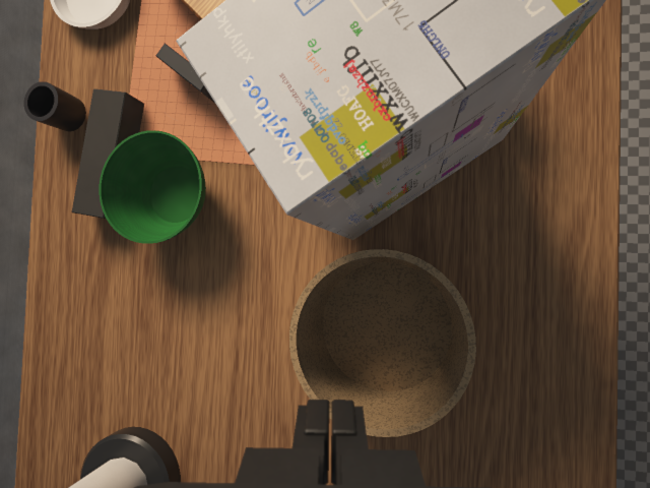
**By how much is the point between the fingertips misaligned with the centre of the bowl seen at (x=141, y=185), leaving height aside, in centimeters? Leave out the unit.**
22

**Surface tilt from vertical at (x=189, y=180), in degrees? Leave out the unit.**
90

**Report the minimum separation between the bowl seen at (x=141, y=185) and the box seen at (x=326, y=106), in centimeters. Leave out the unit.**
7

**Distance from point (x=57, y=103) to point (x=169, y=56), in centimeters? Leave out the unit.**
11

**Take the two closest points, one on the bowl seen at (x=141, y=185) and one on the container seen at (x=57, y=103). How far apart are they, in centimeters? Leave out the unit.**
8

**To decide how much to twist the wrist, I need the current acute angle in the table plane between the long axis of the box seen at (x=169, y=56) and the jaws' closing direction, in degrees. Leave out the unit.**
38

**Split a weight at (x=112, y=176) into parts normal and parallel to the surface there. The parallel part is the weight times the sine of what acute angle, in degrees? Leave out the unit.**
73

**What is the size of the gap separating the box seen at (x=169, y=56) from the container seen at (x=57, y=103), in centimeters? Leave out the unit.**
10

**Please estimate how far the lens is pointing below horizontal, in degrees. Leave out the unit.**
78

